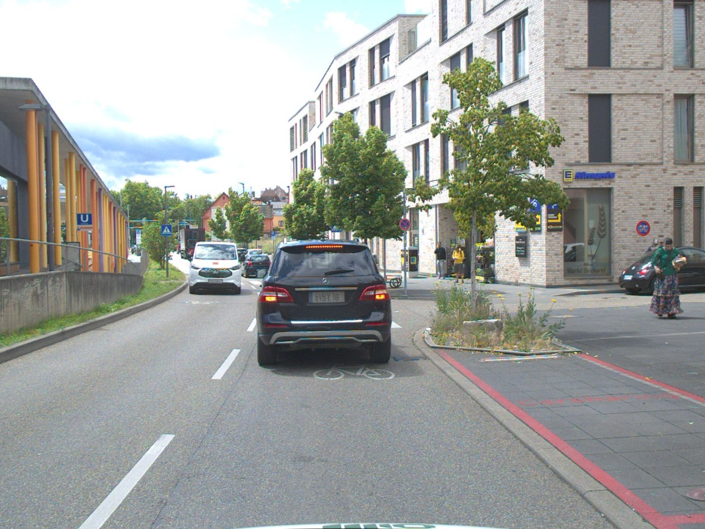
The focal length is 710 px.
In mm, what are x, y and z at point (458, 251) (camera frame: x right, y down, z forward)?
(4798, -561, 32145)

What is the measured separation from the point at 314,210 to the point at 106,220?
2204cm

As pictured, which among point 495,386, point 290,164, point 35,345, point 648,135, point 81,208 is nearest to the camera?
point 495,386

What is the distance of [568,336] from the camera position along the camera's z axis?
12243 mm

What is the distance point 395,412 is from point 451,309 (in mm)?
8193

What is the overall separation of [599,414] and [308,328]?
3.85m

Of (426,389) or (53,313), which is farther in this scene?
(53,313)

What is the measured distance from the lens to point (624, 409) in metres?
6.76

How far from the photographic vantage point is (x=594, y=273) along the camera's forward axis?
27.0m

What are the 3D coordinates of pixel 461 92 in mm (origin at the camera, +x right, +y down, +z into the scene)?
(1997, -3024, 13117)

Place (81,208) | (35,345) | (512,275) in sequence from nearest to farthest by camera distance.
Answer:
(35,345) → (512,275) → (81,208)

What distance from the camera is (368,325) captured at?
9.31m

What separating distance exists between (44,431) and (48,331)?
22.1 ft

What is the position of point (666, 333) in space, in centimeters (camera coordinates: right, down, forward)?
(516, 109, 1179)

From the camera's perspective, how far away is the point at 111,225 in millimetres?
62815

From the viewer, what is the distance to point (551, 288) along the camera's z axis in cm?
2665

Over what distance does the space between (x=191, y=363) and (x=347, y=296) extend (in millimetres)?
2529

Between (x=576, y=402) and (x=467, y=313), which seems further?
(x=467, y=313)

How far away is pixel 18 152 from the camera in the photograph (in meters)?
24.7

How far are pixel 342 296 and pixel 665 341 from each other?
5.20 meters

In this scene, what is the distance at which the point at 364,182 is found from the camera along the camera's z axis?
2679cm

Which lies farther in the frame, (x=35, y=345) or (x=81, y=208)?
(x=81, y=208)

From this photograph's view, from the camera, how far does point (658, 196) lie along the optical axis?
27.3 metres
